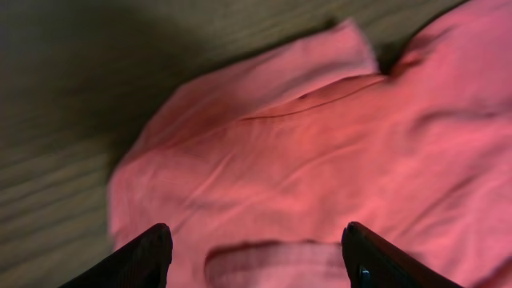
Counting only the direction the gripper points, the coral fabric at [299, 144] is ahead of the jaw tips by 110 millimetres.
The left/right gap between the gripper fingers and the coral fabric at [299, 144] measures 33 millimetres right.
